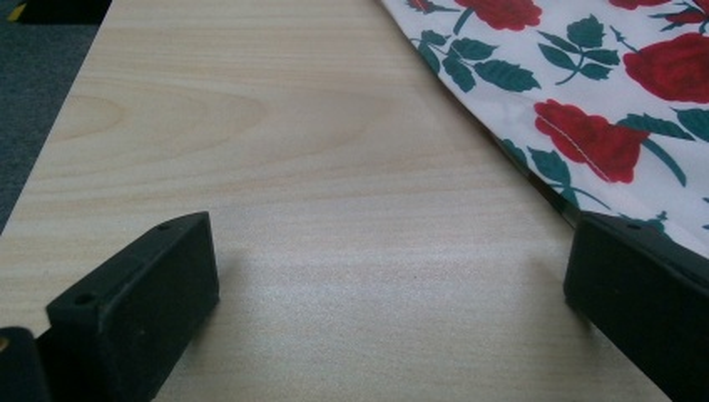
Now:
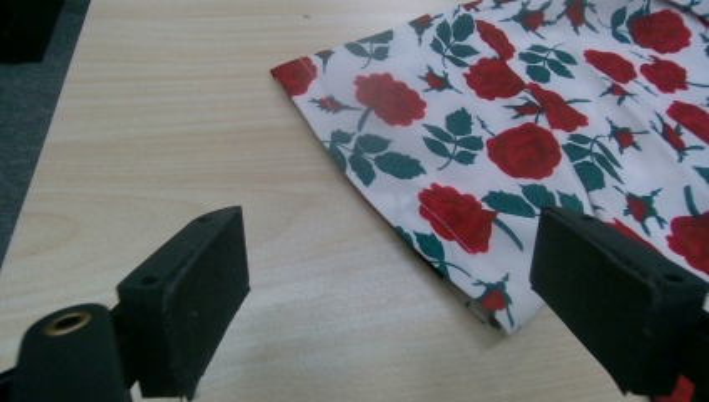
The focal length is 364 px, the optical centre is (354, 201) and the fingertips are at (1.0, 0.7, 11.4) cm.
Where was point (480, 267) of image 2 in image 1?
[622, 199]
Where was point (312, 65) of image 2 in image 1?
out of view
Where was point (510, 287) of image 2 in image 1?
[671, 228]
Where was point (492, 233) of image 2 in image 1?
[639, 160]
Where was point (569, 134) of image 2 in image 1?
out of view
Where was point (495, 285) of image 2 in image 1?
[647, 223]
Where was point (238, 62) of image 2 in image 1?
out of view
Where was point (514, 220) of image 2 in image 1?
[674, 144]
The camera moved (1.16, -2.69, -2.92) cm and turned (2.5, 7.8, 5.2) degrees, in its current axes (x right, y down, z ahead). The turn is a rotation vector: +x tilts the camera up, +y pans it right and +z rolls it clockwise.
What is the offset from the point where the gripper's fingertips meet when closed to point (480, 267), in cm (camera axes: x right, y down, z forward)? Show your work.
Same point in image 1: (622, 199)
Lens distortion: small
With the camera's turn undone = (622, 199) rotated by (-2.5, -7.8, -5.2) degrees = (552, 194)
Parallax in y = 194 - 267 = -73 px
Pixels from centre = 194 - 201 = -7 px
Depth = (focal length · move down - pixels from centre · move ahead) / parallax = (364 · (-2.69) - (-7) · (-2.92)) / (-73) = (-979.16 - 20.44) / (-73) = -999.6 / (-73) = 13.7 cm
Right of the camera = (x - centre x) · depth / focal length = (480 - 354) · 13.7 / 364 = 4.7 cm
Down from the camera = (y - centre y) · depth / focal length = (267 - 201) · 13.7 / 364 = 2.5 cm
From the fingertips = (right, down, depth) - fingertips = (4.7, 2.5, 13.7) - (1.0, 0.7, 11.4) = (3.7, 1.8, 2.3) cm
Between the fingers? no
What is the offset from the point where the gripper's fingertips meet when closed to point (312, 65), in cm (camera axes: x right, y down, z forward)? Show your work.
Same point in image 1: out of view, so can't triangulate
Estimated depth ≈ 19.2 cm
Right of the camera = (x - centre x) · depth / focal length = (312 - 354) · 19.2 / 364 = -2.2 cm
Down from the camera = (y - centre y) · depth / focal length = (65 - 201) · 19.2 / 364 = -7.2 cm
From the fingertips = (right, down, depth) - fingertips = (-2.2, -7.2, 19.2) - (1.0, 0.7, 11.4) = (-3.2, -7.9, 7.8) cm
Between the fingers? no
